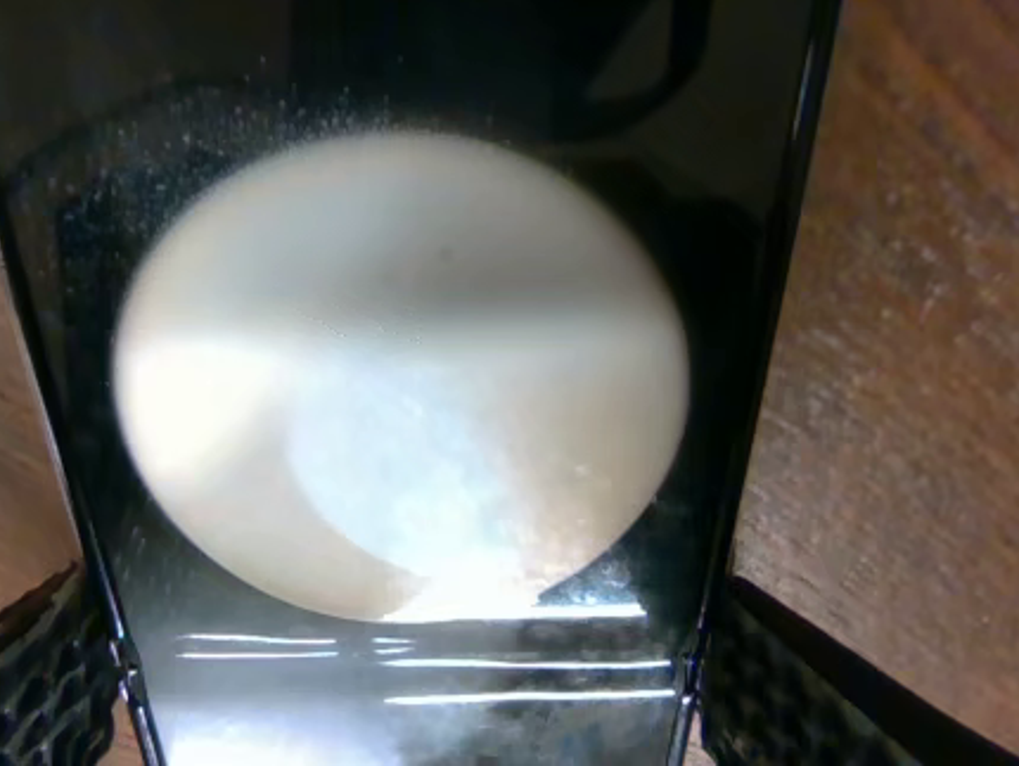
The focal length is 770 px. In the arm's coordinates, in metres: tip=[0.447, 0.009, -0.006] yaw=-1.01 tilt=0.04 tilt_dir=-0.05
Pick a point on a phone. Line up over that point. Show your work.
Phone: pixel (167, 43)
Going straight down, the gripper lands at: (415, 613)
Error right in the image ~ -0.021 m
Error up in the image ~ 0.066 m
Image right, in the arm's axes = (cos(yaw), sin(yaw)) = (cos(-1.01), sin(-1.01)) = (0.532, -0.847)
Image up, in the arm's axes = (-sin(yaw), cos(yaw)) = (0.847, 0.532)
Move = error right * image right + error up * image up = -0.021 * (0.532, -0.847) + 0.066 * (0.847, 0.532) = (0.045, 0.053) m
Goal = tip + move = (0.447, 0.009) + (0.045, 0.053) = (0.492, 0.062) m
Distance to move = sqrt(0.045**2 + 0.053**2) = 0.070 m
Lined up already (within 0.02 m)? 0.070 >= 0.02, so no
